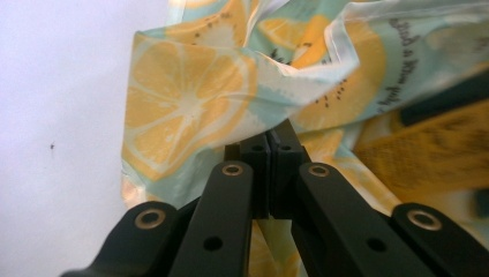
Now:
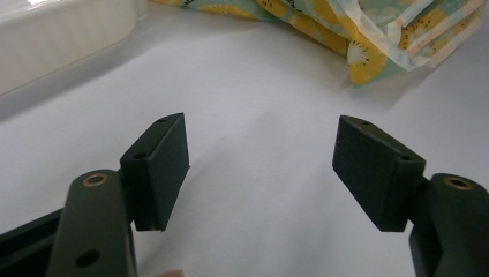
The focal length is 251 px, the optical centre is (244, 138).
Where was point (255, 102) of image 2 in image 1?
out of view
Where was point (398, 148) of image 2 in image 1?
on the gripper
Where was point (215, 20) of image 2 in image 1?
out of view
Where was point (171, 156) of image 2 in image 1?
on the gripper
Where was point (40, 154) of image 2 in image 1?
out of view
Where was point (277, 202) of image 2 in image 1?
out of view
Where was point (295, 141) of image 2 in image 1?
out of view
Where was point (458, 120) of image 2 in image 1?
out of view
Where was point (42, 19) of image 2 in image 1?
out of view
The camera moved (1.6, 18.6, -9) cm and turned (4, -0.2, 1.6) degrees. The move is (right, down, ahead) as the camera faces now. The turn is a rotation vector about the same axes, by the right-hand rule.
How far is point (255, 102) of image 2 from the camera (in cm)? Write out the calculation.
Match in image 1: out of view, so can't triangulate
Depth ≈ 15.7 cm
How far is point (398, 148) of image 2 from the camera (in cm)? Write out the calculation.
Match in image 1: it moves with the camera, so can't triangulate
Depth ≈ 7.6 cm
